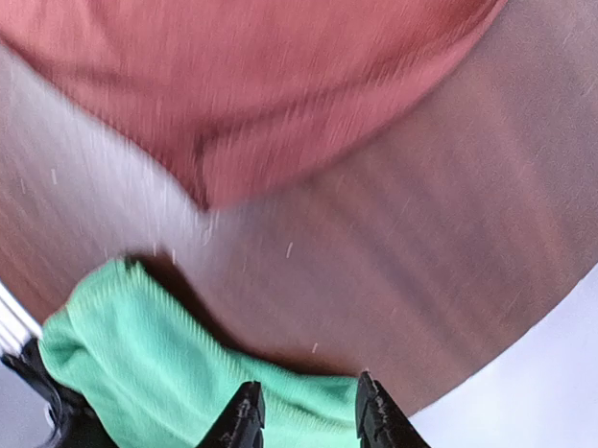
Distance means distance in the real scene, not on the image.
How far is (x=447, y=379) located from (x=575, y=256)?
0.126 m

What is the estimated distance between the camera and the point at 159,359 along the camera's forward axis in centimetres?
16.2

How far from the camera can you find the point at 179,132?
143mm

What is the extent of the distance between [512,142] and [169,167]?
6.96 inches

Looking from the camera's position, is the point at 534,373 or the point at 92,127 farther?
the point at 534,373

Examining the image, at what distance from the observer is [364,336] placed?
0.597ft

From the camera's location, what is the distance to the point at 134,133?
143mm

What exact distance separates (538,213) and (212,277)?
0.191m

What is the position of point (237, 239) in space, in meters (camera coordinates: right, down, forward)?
(-0.031, 0.008, 0.161)

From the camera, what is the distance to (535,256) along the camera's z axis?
0.166 m

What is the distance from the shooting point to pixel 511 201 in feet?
0.506

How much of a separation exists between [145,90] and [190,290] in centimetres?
10.8

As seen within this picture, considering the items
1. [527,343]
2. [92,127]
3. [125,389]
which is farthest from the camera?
[527,343]

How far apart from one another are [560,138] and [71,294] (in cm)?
31.7

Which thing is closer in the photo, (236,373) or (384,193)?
(384,193)

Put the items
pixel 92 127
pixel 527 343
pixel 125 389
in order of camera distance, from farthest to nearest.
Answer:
pixel 527 343 > pixel 125 389 > pixel 92 127

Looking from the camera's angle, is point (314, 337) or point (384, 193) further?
point (314, 337)

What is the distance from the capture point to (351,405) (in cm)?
18.7

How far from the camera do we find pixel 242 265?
0.166m

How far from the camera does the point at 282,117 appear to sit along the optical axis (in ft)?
0.465

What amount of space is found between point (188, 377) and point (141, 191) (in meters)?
0.108

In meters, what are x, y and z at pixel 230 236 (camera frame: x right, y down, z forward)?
(-0.034, 0.006, 0.161)

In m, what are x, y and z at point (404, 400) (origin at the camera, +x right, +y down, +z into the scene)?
(0.076, 0.128, 0.204)
